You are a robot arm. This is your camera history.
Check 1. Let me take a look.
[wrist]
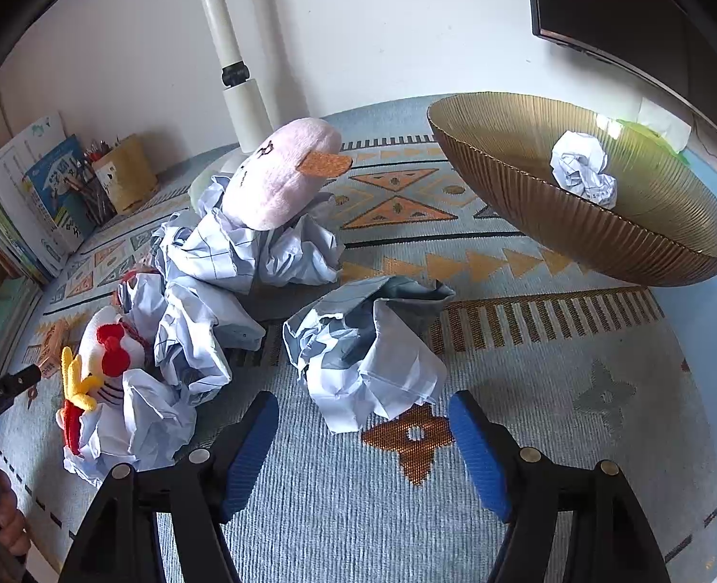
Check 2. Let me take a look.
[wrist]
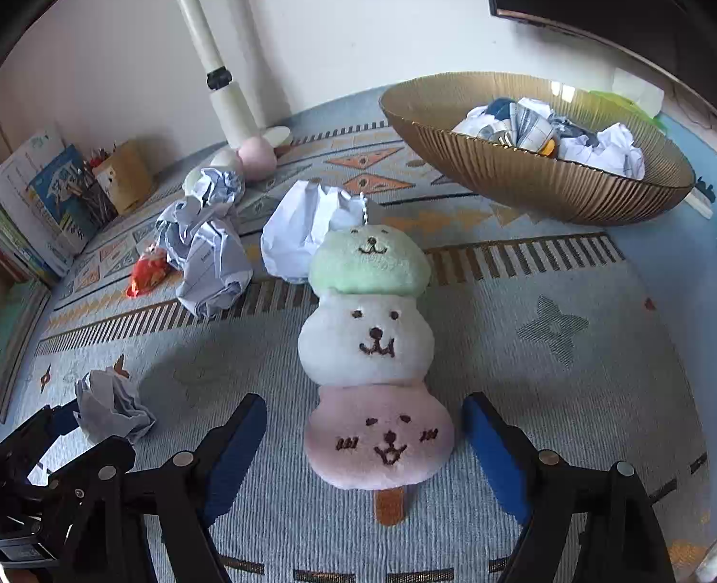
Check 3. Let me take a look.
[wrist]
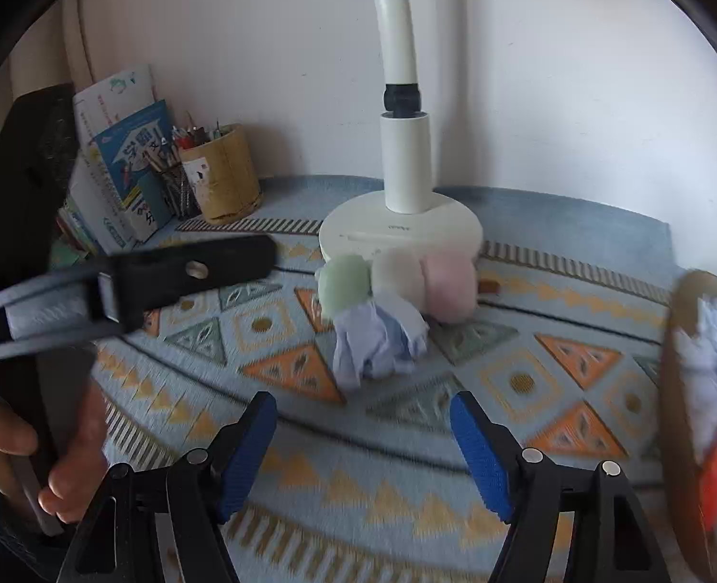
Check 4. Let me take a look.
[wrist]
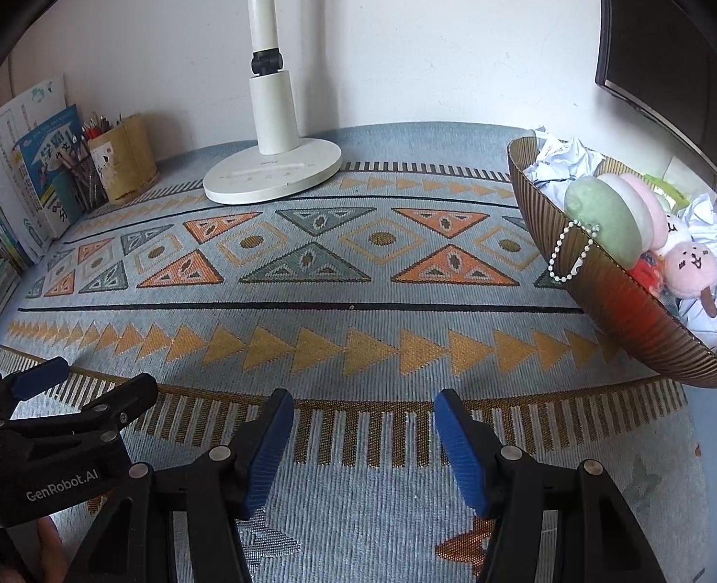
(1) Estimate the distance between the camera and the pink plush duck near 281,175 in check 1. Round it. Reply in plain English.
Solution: The pink plush duck near 281,175 in check 1 sits about 10 centimeters away.
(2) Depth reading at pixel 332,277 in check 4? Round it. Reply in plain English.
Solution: Somewhere near 18 centimeters.
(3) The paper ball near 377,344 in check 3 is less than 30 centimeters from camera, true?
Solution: yes
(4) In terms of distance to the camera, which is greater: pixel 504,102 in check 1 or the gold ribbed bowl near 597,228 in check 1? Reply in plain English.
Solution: I'd go with pixel 504,102 in check 1.
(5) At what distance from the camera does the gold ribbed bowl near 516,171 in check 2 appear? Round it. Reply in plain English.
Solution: Its depth is about 12 centimeters.
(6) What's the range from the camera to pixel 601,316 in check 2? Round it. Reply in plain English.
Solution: Looks like 12 centimeters.
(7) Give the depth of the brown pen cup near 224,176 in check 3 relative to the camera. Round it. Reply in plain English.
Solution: Estimated at 32 centimeters.
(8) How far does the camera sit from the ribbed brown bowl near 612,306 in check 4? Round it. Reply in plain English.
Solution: It's 10 centimeters away.
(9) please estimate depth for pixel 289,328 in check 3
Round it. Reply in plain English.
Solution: Pixel 289,328 in check 3 sits about 22 centimeters away.
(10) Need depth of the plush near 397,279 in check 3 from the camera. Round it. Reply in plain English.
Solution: Around 19 centimeters.
